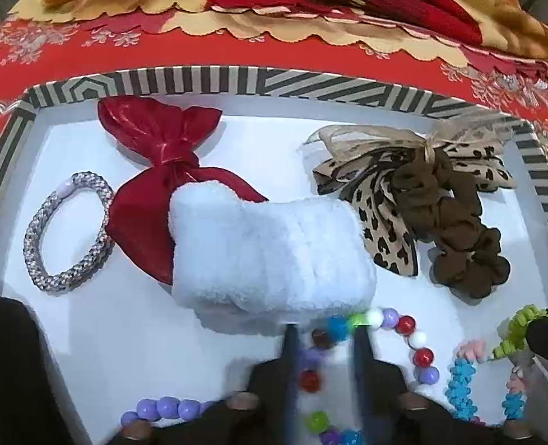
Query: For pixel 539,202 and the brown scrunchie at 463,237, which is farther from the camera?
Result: pixel 539,202
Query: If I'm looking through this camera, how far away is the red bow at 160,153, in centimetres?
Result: 15.8
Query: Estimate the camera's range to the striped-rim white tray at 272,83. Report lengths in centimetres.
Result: 18.0
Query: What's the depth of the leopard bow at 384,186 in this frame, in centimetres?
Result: 16.9
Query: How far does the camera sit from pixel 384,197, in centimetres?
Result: 17.0
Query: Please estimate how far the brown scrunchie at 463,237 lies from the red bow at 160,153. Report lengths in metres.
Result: 0.152
